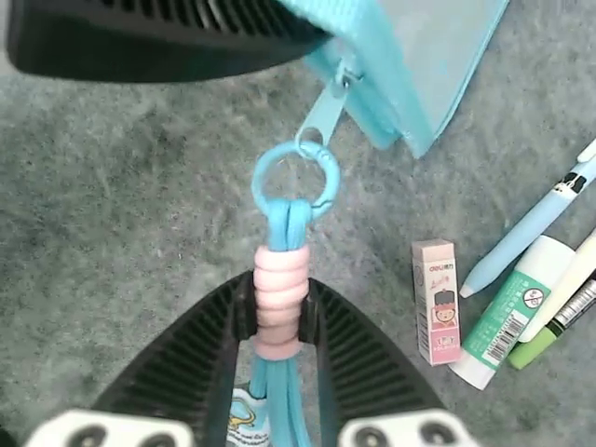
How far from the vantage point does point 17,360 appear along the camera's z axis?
20.0 cm

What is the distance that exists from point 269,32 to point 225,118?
0.10 meters

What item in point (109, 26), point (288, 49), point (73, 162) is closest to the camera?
point (109, 26)

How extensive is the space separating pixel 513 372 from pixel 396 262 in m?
0.09

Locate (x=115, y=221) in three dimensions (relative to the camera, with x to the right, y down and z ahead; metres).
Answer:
(-0.089, -0.001, 0.197)

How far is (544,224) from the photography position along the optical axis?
21.6 cm

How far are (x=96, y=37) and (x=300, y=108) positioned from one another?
132 mm

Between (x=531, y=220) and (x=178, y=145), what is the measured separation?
18.0 centimetres

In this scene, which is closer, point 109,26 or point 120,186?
point 109,26

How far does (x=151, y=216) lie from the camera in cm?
19.8

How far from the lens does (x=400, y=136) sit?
0.21 m

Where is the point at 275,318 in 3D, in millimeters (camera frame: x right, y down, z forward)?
(-9, 28, 126)

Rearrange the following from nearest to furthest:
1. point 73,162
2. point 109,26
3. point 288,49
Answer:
1. point 109,26
2. point 288,49
3. point 73,162

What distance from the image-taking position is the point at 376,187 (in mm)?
213

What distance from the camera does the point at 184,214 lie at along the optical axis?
0.20m

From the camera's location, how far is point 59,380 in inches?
7.95

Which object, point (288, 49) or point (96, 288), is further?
point (96, 288)

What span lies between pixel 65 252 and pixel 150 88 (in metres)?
0.09

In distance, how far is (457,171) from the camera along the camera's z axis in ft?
0.71

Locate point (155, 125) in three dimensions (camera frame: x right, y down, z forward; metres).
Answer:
(-0.070, -0.046, 0.195)

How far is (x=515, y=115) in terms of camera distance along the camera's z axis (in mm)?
219
